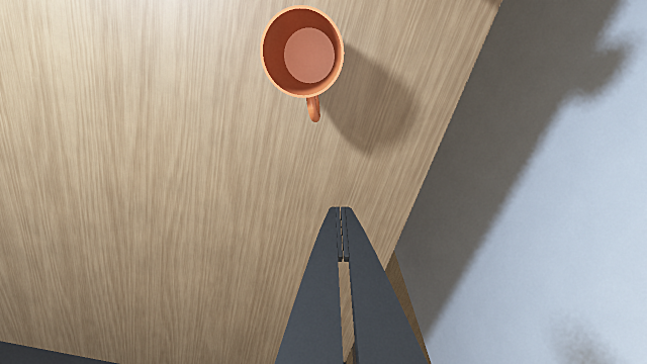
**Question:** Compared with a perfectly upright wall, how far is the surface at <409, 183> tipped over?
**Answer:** Around 90 deg.

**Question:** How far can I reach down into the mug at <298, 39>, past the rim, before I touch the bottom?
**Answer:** Around 88 millimeters.

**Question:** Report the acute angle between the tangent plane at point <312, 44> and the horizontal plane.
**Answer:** Around 0 deg.

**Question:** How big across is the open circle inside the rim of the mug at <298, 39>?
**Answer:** Around 75 millimeters.

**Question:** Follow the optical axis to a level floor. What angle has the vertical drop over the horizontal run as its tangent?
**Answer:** Around 67 deg.

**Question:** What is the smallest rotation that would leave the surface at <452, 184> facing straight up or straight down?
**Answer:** Around 90 deg.

